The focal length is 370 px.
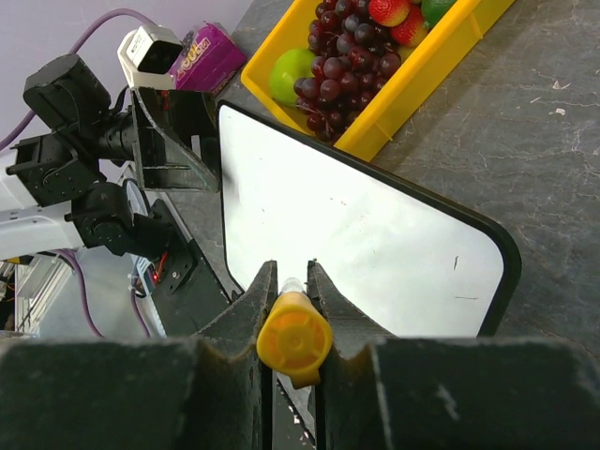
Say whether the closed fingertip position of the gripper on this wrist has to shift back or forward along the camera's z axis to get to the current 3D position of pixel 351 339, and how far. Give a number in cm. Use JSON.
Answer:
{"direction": "back", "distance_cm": 7.5}

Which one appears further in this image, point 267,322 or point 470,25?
point 470,25

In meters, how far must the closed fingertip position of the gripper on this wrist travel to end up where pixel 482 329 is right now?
0.10

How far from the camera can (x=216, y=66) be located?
0.62 metres

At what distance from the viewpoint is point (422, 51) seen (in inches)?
12.59

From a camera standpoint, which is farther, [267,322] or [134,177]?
[134,177]

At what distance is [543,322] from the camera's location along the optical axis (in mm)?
255

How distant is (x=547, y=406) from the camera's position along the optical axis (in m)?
0.03

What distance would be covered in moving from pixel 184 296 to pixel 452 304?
0.42 meters

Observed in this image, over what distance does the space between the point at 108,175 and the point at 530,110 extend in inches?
31.53

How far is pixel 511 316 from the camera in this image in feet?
0.88

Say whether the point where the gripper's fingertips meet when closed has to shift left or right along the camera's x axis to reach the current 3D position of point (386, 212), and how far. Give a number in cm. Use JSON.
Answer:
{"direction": "right", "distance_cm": 5.3}

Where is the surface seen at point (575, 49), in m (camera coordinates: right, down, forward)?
(0.229, -0.146, 0.300)

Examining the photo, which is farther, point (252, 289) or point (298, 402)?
point (298, 402)

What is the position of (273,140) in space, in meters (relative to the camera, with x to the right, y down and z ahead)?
(-0.019, -0.065, 0.279)

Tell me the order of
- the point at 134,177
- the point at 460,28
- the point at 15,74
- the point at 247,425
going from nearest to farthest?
the point at 247,425 → the point at 460,28 → the point at 15,74 → the point at 134,177

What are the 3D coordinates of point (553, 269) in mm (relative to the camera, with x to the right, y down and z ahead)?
(183, 32, 261)

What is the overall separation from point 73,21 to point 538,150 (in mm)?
741

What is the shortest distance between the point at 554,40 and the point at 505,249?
0.27m

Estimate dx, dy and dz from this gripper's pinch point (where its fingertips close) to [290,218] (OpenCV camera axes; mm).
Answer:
(-4, -23, 142)

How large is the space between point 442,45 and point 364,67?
77 millimetres

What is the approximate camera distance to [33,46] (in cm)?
62.4

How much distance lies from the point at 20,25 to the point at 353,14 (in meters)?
0.57

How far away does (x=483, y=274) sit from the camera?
167 millimetres

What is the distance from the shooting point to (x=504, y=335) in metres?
0.27

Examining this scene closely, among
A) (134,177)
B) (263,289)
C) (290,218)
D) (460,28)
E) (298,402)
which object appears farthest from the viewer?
(134,177)

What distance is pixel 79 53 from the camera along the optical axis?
663 millimetres
